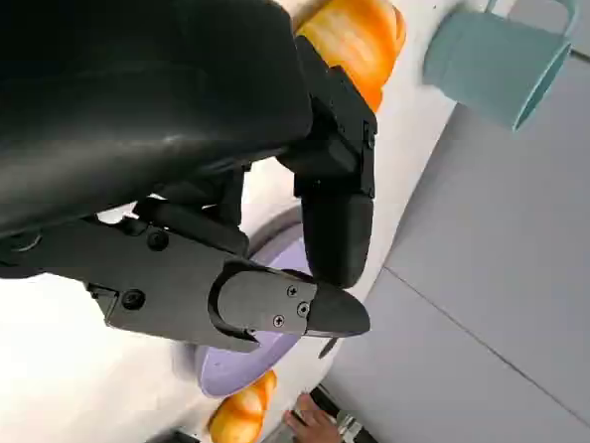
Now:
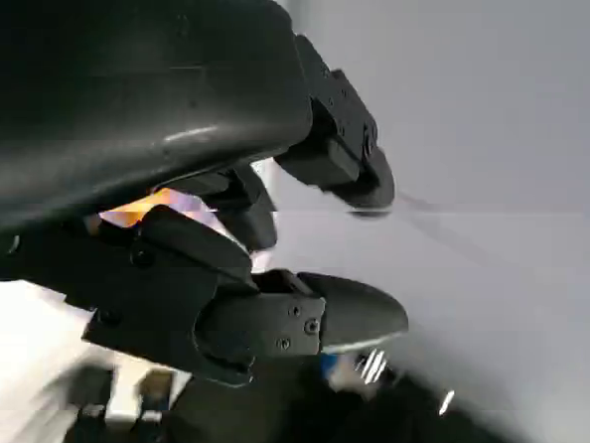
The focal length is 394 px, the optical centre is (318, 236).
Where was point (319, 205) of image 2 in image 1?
[410, 317]
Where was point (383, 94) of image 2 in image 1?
[504, 230]
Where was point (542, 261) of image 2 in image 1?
out of view
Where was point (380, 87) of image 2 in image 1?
[502, 223]
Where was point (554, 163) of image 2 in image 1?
out of view
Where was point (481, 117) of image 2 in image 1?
out of view
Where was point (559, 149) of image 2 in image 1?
out of view
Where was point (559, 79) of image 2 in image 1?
out of view
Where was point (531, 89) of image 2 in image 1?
out of view
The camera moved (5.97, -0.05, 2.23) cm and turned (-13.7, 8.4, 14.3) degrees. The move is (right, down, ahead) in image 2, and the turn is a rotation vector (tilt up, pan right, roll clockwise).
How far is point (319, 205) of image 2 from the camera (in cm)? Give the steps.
In image 1: (410, 317)
Lens distortion: small
Without the rotation = (410, 317) rotated by (13.7, -8.4, -14.3) degrees = (355, 205)
Disparity in x = 355 − 319 = 36 px
Pixels from centre = 355 − 318 = 37 px
Depth = (focal length × move right − pixels from centre × move ahead) ÷ disparity = (394 × 5.97 − 37 × 2.23) ÷ 36 = (2352.18 − 82.51) ÷ 36 = 2269.67 ÷ 36 = 63.0 cm
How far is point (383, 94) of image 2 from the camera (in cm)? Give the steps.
In image 1: (504, 230)
Lens distortion: small
Without the rotation = (504, 230) rotated by (13.7, -8.4, -14.3) degrees = (426, 98)
Disparity in x = 426 − 383 = 43 px
Pixels from centre = 426 − 318 = 108 px
Depth = (focal length × move right − pixels from centre × move ahead) ÷ disparity = (394 × 5.97 − 108 × 2.23) ÷ 43 = (2352.18 − 240.84) ÷ 43 = 2111.34 ÷ 43 = 49.1 cm
